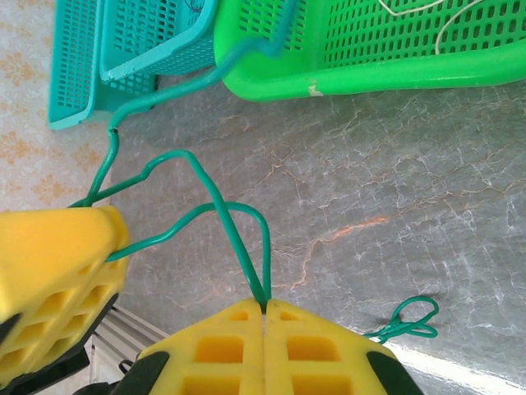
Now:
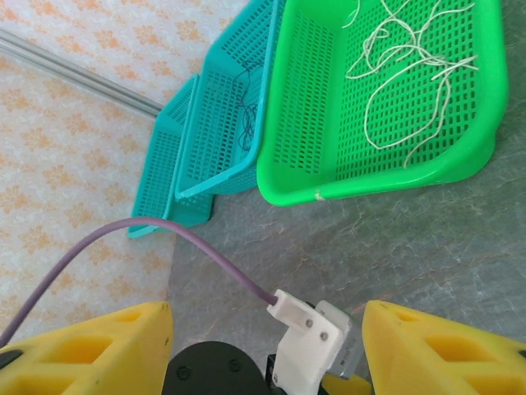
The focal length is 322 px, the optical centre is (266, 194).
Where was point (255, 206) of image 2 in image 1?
[211, 93]
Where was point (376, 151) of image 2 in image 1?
[389, 18]
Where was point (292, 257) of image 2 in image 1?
[262, 162]
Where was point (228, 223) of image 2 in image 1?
[177, 113]
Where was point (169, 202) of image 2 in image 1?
[94, 84]
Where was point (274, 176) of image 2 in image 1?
[240, 52]
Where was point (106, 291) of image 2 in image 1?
[34, 194]
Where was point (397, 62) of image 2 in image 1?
out of view
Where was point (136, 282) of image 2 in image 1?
[71, 182]
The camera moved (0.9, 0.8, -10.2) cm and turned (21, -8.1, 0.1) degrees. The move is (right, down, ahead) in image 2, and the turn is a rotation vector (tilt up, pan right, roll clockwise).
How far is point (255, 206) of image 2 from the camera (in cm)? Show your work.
Match in image 1: (211, 93)
Lens distortion: small
Corrected for the turn = (211, 93) rotated by (-21, 8.1, -0.1) degrees = (259, 215)
Disparity in y = 215 − 206 = 9 px, too small to triangulate
Depth by eye ≈ 56.0 cm
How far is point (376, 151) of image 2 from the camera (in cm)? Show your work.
Match in image 1: (389, 18)
Lens distortion: small
Corrected for the turn = (389, 18) rotated by (-21, 8.1, -0.1) degrees = (426, 145)
Disparity in x = 426 − 376 = 50 px
Pixels from centre = 426 − 266 = 160 px
Depth = (focal length × move right − pixels from centre × move ahead) ÷ disparity = (322 × 0.9 − 160 × (-10.2)) ÷ 50 = (289.8 − (-1632)) ÷ 50 = 1921.8 ÷ 50 = 38.4 cm
